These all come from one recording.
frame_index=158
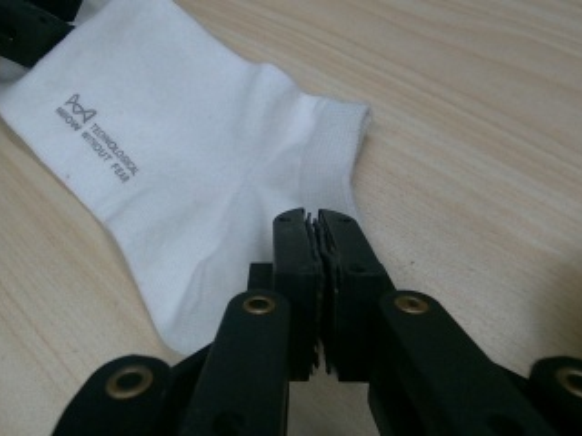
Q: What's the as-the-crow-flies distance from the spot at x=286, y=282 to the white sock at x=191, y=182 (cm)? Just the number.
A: 5.5
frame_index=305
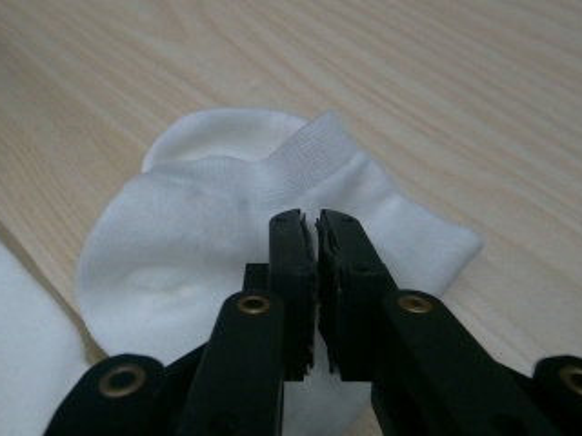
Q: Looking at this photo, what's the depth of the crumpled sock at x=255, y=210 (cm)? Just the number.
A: 10.5
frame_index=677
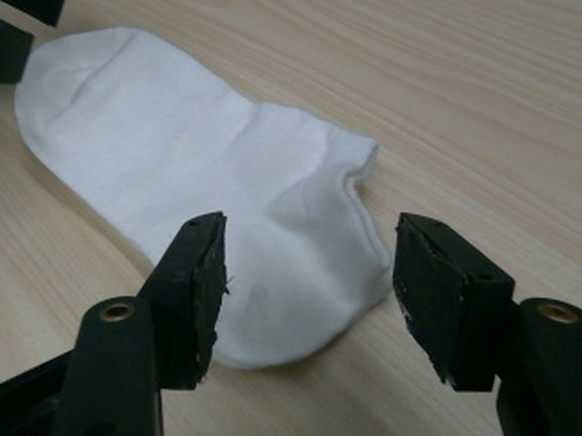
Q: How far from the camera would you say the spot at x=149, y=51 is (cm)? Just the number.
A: 18.2
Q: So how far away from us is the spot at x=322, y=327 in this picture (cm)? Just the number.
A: 12.6
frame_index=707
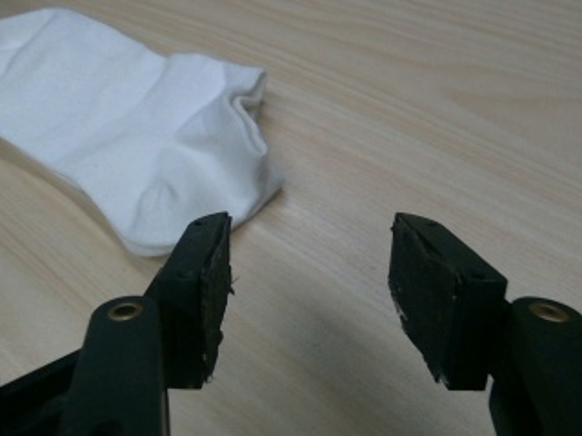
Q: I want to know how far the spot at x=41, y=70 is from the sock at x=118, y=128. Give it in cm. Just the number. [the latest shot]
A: 6.2
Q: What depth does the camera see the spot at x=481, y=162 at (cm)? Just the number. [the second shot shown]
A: 14.4
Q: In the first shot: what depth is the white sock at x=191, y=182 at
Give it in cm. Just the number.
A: 11.5
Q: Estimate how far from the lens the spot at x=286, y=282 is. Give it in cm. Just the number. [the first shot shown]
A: 7.4
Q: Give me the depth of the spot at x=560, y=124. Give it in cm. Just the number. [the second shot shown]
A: 15.2
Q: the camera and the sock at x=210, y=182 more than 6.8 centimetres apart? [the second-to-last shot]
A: Yes
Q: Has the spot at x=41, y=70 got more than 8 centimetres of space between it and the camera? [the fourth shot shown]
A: Yes
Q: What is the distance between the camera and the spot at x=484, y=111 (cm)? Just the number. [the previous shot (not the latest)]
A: 17.9
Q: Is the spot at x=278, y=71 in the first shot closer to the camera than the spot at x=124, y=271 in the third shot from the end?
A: No
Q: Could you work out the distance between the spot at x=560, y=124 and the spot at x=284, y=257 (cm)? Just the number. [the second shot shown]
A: 13.3
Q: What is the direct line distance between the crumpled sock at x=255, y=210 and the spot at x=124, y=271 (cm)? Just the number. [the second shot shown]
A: 3.6
